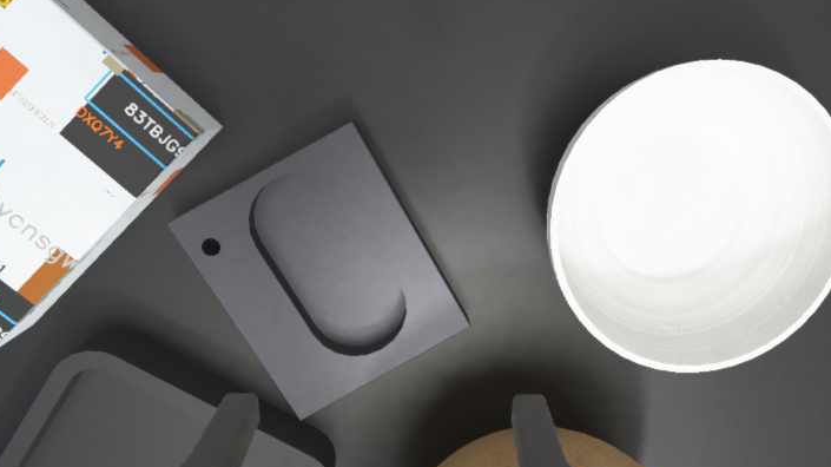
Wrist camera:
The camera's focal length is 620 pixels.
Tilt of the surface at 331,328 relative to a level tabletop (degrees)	0 deg
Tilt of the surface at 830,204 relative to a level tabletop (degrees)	77 deg
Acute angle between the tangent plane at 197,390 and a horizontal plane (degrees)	89 deg
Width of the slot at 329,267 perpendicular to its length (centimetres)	4.7 cm
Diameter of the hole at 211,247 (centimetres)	0.8 cm
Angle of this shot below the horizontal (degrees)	76 deg
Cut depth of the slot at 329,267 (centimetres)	1.1 cm
